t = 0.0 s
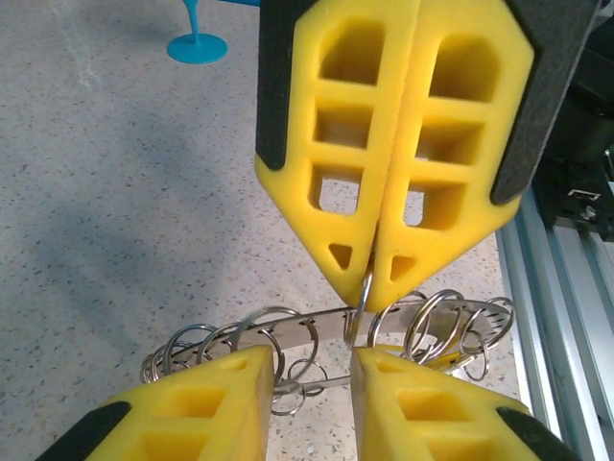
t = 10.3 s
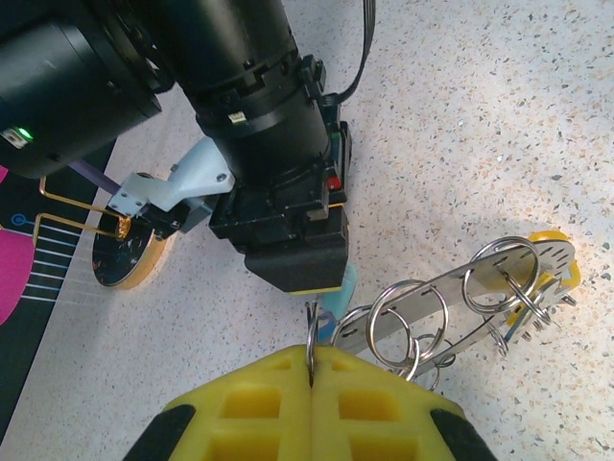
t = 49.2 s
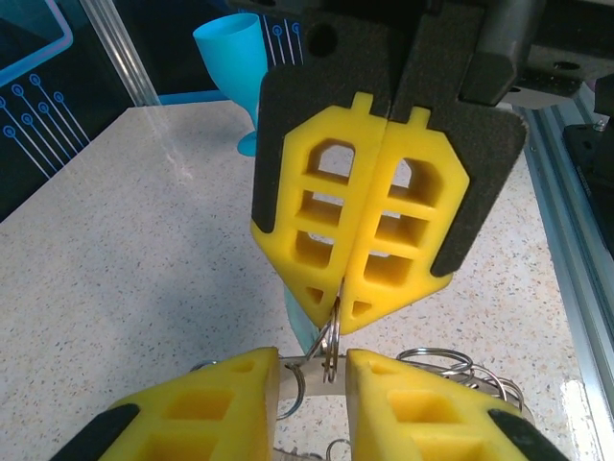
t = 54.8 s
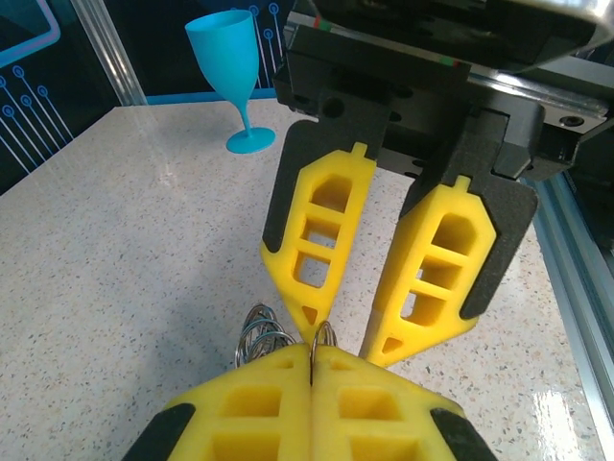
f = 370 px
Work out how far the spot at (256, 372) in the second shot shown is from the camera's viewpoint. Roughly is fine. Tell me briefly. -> Close to 8 centimeters.
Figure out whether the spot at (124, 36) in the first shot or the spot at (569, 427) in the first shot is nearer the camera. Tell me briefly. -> Should be the spot at (569, 427) in the first shot.
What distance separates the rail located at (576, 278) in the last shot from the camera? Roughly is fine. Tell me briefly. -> I'd estimate 31 centimeters.
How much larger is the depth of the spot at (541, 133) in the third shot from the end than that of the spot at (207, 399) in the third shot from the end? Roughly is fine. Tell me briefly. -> The gap is 17 centimeters.
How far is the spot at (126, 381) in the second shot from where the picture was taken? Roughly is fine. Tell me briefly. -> The depth is 42 centimeters.
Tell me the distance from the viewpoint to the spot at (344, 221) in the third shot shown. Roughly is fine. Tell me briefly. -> Maybe 9 centimeters.
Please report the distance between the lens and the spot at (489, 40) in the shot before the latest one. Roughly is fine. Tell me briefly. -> Looks like 6 centimeters.
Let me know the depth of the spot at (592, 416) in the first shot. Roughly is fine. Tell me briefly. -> The spot at (592, 416) in the first shot sits about 23 centimeters away.
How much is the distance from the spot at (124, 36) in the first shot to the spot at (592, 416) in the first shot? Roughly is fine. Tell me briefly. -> Estimated: 61 centimeters.
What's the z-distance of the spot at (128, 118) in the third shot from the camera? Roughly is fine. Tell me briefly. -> 73 centimeters, roughly.
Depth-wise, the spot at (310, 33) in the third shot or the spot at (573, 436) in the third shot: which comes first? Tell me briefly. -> The spot at (310, 33) in the third shot, by the look of it.
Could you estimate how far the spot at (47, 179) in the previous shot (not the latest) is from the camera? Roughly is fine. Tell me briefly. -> 62 centimeters.
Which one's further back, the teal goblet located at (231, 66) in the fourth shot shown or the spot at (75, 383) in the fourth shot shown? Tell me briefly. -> The farther one is the teal goblet located at (231, 66) in the fourth shot shown.
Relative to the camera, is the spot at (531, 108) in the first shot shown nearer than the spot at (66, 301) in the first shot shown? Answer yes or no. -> Yes
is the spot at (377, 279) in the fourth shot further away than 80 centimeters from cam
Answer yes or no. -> No
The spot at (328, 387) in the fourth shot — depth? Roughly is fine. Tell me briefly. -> The depth is 7 centimeters.
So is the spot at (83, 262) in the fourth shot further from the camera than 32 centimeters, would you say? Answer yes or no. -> Yes
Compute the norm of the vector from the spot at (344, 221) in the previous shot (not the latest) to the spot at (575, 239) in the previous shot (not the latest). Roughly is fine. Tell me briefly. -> That's roughly 35 centimeters.
